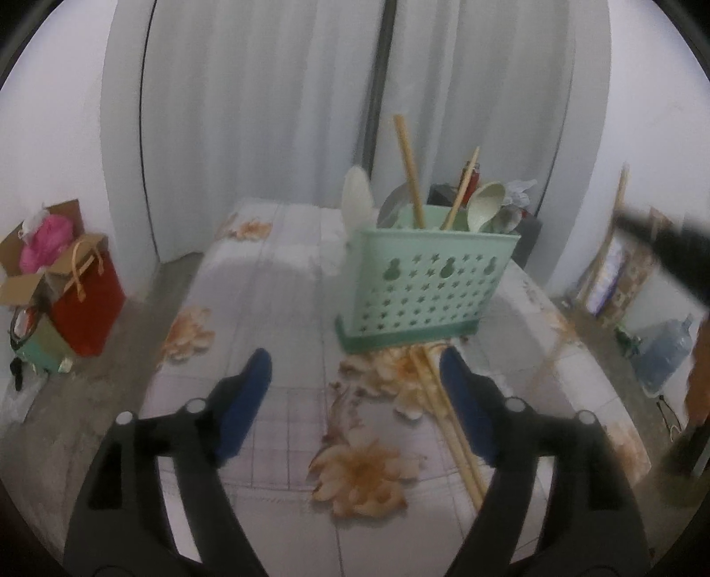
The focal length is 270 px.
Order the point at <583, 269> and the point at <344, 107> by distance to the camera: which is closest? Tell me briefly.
The point at <344, 107> is closer.
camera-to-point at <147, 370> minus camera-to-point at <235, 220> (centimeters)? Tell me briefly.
By about 14.7 cm.
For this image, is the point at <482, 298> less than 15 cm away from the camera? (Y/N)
N.
